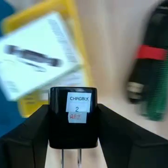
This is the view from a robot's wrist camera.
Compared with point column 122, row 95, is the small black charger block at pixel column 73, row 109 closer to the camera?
yes
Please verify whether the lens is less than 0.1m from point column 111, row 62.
no
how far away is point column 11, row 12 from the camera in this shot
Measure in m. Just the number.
0.266
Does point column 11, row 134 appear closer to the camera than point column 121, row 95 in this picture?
yes
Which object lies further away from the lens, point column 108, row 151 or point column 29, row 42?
point column 29, row 42
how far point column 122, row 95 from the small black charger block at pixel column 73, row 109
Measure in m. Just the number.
0.157
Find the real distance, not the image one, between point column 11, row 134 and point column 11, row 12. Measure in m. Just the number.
0.278
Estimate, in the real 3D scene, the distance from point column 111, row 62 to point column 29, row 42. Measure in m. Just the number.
0.122
